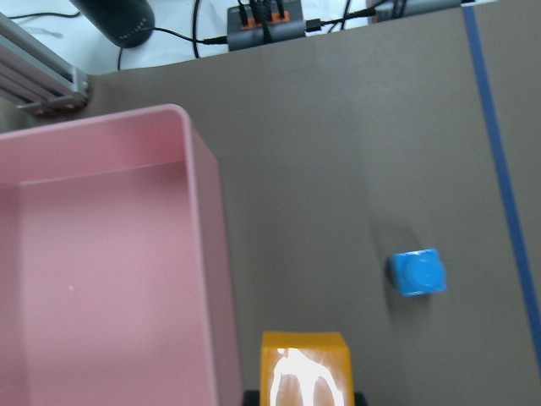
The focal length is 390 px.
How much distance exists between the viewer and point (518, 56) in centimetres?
34.3

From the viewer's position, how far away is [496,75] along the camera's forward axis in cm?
34.3

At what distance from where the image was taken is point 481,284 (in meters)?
0.320

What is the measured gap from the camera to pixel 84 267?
0.371m

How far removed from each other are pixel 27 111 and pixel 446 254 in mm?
419

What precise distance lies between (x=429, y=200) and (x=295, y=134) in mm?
132

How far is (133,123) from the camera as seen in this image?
28.6cm

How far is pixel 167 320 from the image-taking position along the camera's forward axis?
13.84 inches

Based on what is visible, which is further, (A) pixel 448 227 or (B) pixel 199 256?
(A) pixel 448 227

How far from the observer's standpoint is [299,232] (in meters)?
0.348

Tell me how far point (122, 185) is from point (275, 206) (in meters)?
0.150

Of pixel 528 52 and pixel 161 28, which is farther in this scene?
pixel 161 28

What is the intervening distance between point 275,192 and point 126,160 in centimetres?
13.9

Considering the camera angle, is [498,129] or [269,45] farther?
[269,45]

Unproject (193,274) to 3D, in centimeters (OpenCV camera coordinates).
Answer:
(-7.1, 6.6, 35.4)

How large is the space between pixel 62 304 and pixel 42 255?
5.2 cm

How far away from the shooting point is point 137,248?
1.199 feet

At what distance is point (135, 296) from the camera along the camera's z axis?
1.177ft

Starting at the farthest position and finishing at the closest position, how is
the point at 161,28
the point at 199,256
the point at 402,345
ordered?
the point at 161,28 > the point at 402,345 > the point at 199,256

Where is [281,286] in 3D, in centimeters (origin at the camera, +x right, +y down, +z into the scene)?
(0.8, 7.4, 34.3)

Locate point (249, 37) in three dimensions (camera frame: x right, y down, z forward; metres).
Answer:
(-0.026, -0.196, 0.467)

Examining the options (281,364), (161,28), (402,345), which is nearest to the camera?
(281,364)

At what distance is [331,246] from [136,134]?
187 mm
